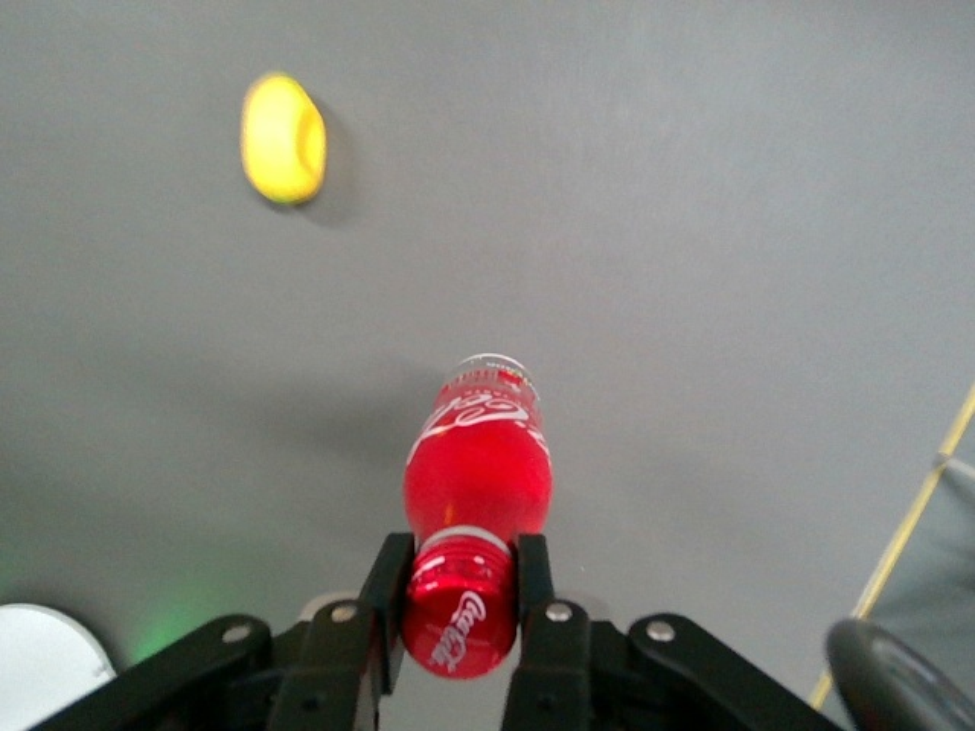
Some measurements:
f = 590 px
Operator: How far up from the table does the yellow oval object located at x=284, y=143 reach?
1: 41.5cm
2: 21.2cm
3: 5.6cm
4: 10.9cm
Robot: 3: 5.6cm
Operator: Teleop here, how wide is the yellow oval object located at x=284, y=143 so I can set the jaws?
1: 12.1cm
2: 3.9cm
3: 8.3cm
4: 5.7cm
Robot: 4: 5.7cm
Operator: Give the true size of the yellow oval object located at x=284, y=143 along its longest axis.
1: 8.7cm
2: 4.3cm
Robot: 1: 8.7cm
